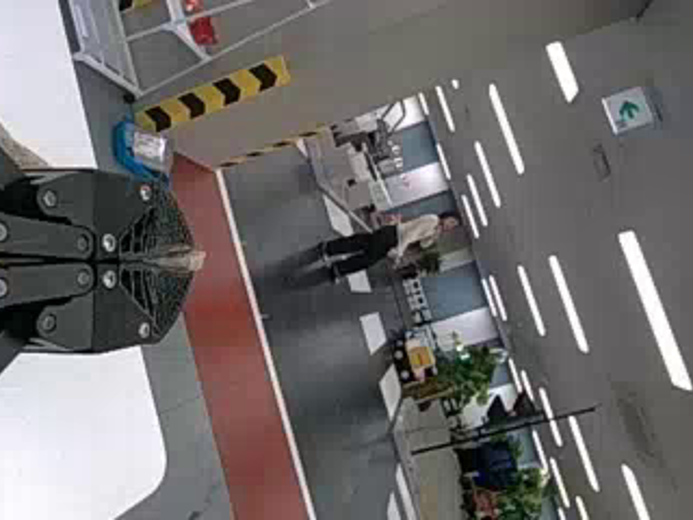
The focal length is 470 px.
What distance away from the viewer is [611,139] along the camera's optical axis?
3.428 m

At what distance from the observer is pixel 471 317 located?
14.430 meters

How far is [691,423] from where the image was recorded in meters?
3.599

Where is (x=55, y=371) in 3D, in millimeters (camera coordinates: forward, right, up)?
(424, -263, -101)

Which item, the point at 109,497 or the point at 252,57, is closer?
the point at 109,497

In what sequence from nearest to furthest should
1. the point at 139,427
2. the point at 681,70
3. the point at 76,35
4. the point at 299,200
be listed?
1. the point at 139,427
2. the point at 76,35
3. the point at 681,70
4. the point at 299,200

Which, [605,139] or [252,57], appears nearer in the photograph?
[252,57]

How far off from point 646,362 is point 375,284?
5.486 metres

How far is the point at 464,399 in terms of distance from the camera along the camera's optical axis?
27.432 ft

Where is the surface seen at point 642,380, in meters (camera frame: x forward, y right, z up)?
(4.361, 2.771, -1.128)

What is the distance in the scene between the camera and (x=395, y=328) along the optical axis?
1013.1cm

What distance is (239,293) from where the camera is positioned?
2.936 meters

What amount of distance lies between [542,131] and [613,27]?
2.032m

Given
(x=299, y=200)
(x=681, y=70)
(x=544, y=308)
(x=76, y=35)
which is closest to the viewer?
(x=76, y=35)

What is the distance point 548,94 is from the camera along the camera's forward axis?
4.397 metres

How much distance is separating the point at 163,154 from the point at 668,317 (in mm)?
3577

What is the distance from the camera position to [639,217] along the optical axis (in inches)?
133.10

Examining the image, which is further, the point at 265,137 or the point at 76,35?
the point at 265,137

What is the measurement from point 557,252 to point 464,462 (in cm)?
850.8

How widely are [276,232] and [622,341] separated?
3.505 m

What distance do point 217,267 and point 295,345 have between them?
1.136 m

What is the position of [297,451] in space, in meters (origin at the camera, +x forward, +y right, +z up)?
(3.034, -0.315, -1.238)

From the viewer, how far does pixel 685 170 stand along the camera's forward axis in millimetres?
2669
